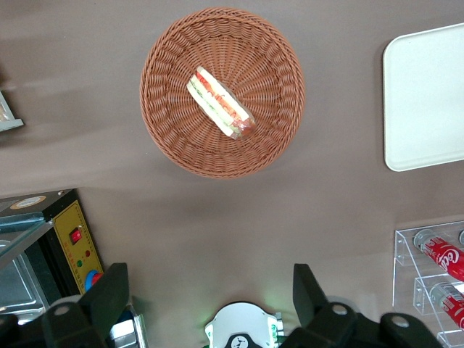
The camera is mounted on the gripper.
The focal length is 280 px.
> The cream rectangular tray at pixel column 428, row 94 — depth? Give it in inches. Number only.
21.7
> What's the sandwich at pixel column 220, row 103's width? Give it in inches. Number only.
2.1
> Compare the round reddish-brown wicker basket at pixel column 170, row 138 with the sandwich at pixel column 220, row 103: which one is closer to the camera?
sandwich
